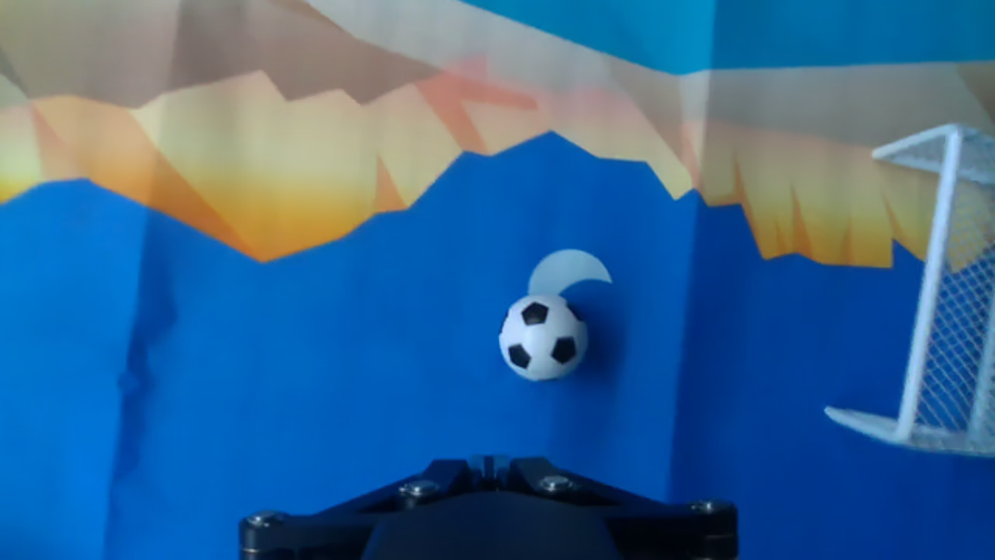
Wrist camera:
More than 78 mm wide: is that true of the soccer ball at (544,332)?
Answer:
no
